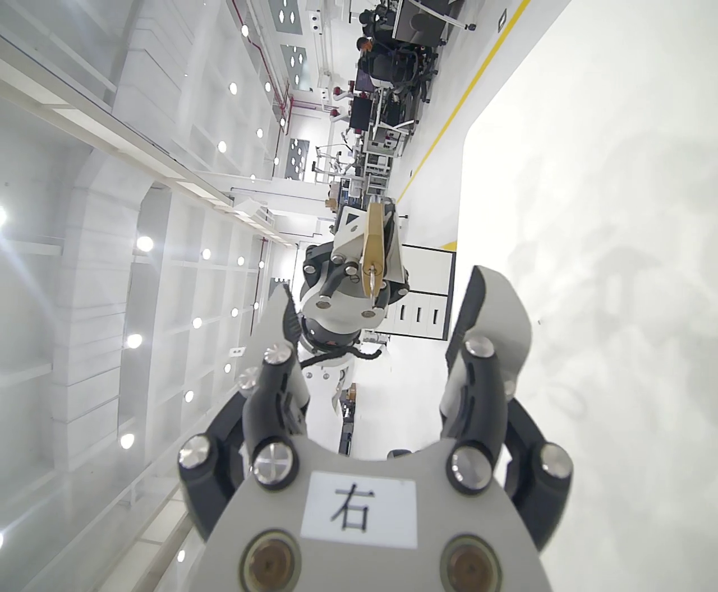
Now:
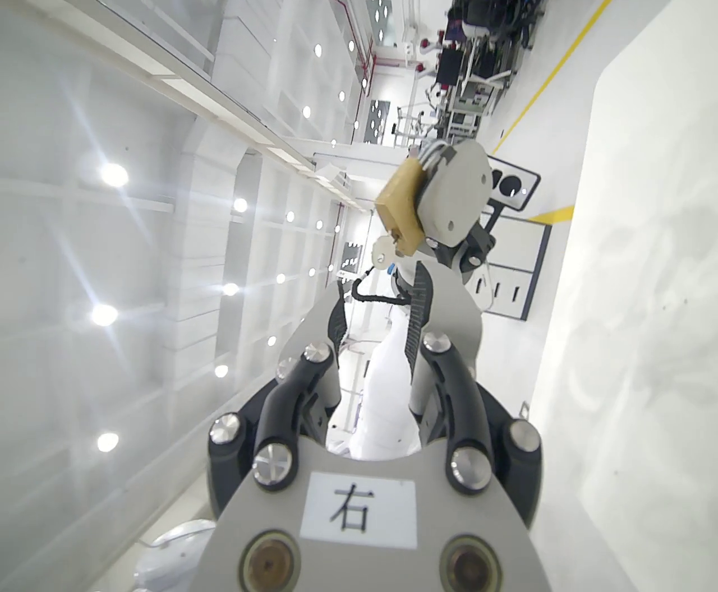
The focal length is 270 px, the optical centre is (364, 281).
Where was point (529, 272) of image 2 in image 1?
[445, 296]
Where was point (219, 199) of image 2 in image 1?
[118, 238]
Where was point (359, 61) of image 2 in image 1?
[276, 102]
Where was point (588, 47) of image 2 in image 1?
[470, 103]
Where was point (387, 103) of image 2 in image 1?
[306, 142]
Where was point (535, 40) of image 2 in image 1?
[431, 94]
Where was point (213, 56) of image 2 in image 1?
[115, 87]
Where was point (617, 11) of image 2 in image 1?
[493, 72]
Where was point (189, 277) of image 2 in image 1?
[82, 329]
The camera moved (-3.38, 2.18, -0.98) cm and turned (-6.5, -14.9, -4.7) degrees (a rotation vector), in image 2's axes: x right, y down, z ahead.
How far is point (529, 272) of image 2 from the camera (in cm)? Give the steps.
In image 1: (445, 296)
Lens distortion: small
Corrected for the turn = (445, 296) rotated by (6.5, 14.9, 4.7) degrees = (529, 276)
Shift in y = 276 − 272 = 4 px, too small to triangulate
Estimated depth ≈ 189.1 cm
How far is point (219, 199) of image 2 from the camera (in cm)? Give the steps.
In image 1: (118, 238)
Lens distortion: too large to triangulate
Estimated depth ≈ 423.6 cm
